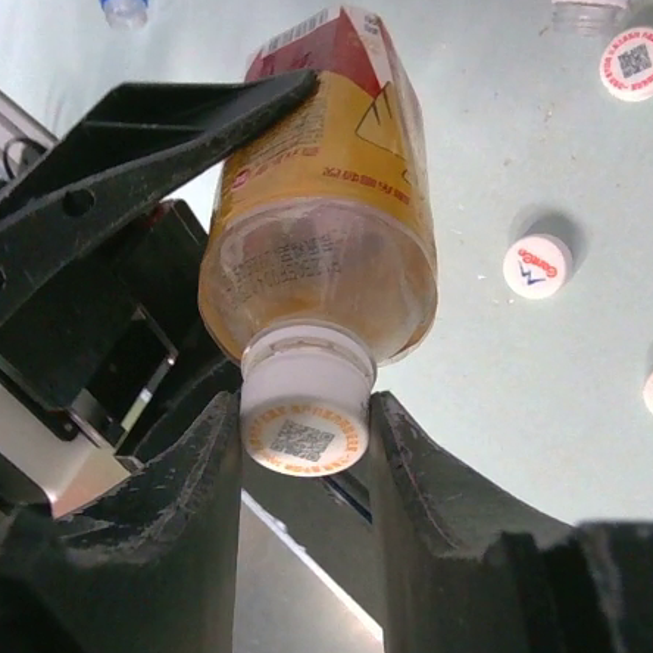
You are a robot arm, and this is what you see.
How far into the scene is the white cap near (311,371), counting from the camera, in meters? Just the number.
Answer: 0.135
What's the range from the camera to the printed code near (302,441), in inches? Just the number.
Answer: 5.5
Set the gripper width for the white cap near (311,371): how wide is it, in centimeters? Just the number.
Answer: 2.7
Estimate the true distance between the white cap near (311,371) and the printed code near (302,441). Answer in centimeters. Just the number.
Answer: 1.6
